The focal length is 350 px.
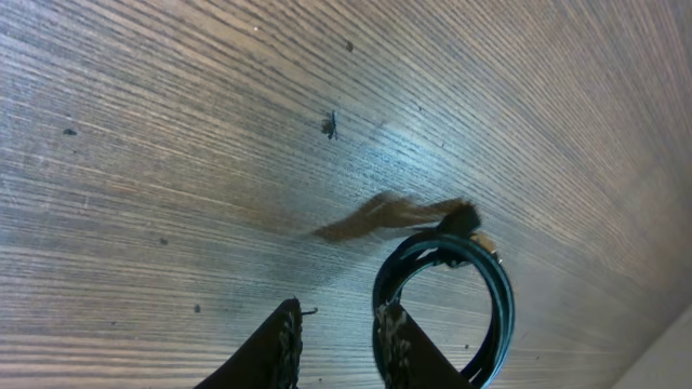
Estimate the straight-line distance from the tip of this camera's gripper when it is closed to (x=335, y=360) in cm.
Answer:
15.1

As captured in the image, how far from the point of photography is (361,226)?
180 millimetres

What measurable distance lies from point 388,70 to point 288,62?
4.3 centimetres

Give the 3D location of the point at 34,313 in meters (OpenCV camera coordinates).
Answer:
(-0.116, 0.044, 0.128)

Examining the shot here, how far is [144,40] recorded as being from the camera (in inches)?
4.12

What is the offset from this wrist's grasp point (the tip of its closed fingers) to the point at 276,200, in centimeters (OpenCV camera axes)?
(-2.9, -3.2, 5.6)

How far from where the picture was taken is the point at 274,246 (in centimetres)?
16.2

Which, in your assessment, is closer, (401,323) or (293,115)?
(401,323)

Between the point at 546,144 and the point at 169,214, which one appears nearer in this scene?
the point at 169,214

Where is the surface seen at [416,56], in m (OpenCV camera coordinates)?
(0.030, -0.059, 0.148)

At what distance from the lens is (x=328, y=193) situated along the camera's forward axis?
162mm

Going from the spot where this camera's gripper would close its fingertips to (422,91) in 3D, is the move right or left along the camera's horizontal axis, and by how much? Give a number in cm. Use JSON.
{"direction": "right", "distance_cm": 3.5}

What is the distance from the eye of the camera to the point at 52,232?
11.8 cm

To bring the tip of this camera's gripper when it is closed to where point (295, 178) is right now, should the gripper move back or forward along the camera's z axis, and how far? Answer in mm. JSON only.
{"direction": "forward", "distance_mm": 55}

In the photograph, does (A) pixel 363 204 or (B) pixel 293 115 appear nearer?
(B) pixel 293 115

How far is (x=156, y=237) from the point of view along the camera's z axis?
135 mm

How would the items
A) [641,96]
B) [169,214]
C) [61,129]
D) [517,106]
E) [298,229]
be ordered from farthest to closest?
1. [641,96]
2. [517,106]
3. [298,229]
4. [169,214]
5. [61,129]

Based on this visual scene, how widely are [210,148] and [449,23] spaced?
0.11m

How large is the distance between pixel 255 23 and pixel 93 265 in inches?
4.17

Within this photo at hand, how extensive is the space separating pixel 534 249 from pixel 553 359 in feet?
0.83

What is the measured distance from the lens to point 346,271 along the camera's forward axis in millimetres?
191

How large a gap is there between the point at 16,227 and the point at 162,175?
0.152 feet

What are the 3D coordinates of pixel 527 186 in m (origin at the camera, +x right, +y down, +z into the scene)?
(0.118, -0.006, 0.229)

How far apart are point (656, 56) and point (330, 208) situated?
23.8 cm

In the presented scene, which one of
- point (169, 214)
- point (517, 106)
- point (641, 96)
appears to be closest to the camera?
point (169, 214)

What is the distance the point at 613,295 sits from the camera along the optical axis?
419 millimetres

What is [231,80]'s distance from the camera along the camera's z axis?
121 mm
